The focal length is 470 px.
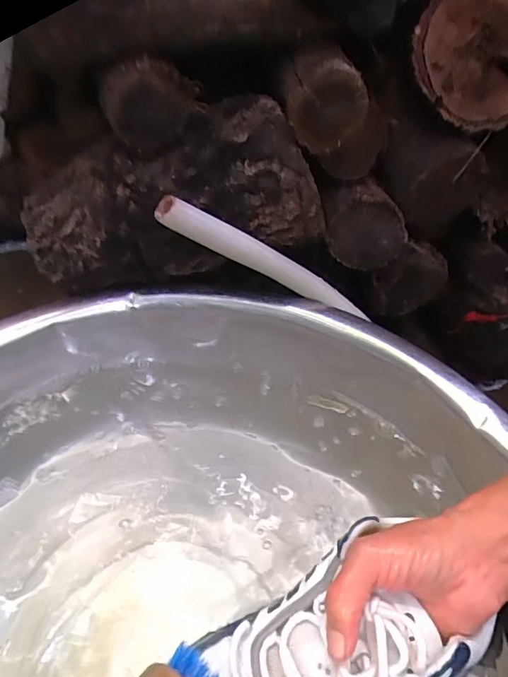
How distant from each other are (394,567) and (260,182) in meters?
0.32

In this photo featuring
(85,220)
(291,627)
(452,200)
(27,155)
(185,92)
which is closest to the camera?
(291,627)

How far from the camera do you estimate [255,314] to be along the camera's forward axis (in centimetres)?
50.0

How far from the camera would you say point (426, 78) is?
41.3cm

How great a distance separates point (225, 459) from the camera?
1.458ft

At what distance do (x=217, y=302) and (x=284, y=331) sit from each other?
7.7 cm

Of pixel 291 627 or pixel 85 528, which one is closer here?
pixel 291 627

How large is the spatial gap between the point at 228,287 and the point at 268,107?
17.9 cm

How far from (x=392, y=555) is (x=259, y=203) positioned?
301mm

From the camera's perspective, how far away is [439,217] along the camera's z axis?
515mm

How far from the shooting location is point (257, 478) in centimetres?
43.5

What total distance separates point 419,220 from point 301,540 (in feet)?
1.12

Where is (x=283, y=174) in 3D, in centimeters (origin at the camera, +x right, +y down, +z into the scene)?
(2.6, -14.6, 41.9)

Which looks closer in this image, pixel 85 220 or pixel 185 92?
pixel 185 92

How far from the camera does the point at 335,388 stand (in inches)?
19.43

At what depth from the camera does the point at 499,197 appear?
1.677 ft

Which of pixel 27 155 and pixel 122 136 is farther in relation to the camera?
pixel 27 155

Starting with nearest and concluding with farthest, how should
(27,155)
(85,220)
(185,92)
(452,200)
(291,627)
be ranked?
(291,627) → (185,92) → (85,220) → (452,200) → (27,155)

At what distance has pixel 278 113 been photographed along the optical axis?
1.368ft

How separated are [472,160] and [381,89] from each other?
11.5cm

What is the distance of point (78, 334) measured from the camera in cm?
50.4

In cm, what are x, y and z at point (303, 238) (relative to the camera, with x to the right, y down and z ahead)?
(4.9, -9.9, 46.7)

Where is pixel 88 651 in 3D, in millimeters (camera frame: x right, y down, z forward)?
(-144, 272, 409)
